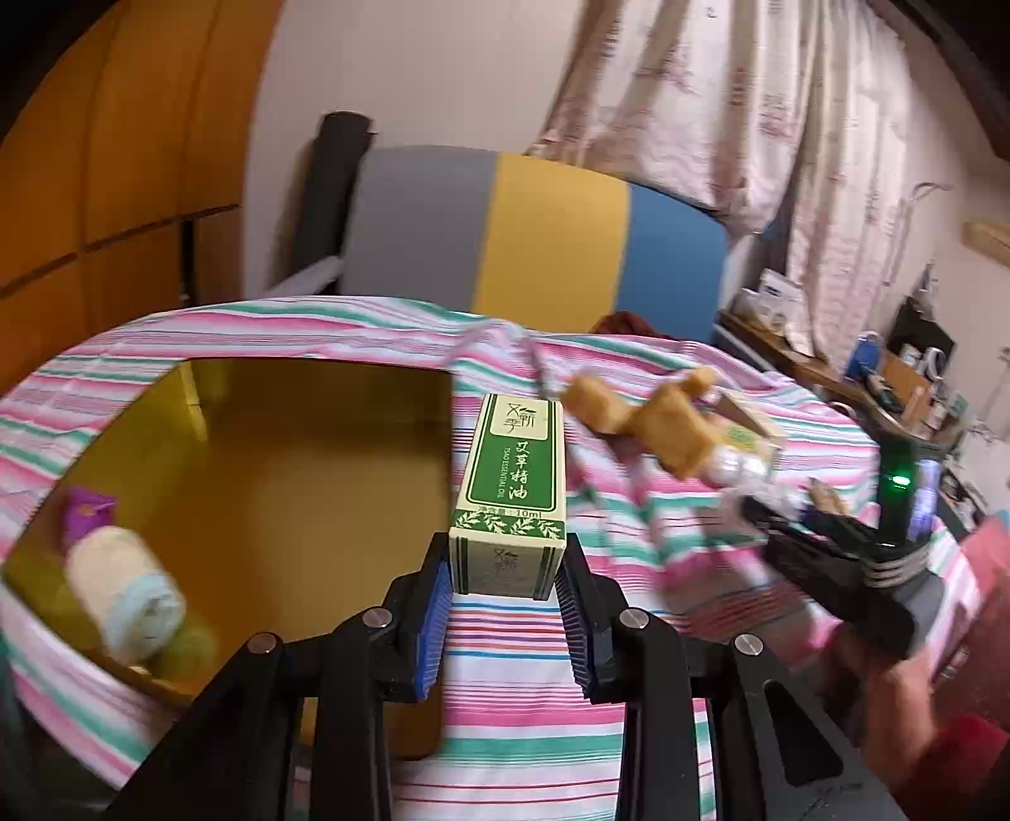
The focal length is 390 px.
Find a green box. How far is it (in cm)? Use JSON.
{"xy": [506, 534], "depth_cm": 9.9}
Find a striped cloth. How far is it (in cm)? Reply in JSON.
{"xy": [524, 748], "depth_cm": 13.3}
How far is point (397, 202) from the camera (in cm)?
85.0
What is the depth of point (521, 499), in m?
0.107
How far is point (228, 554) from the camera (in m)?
0.187
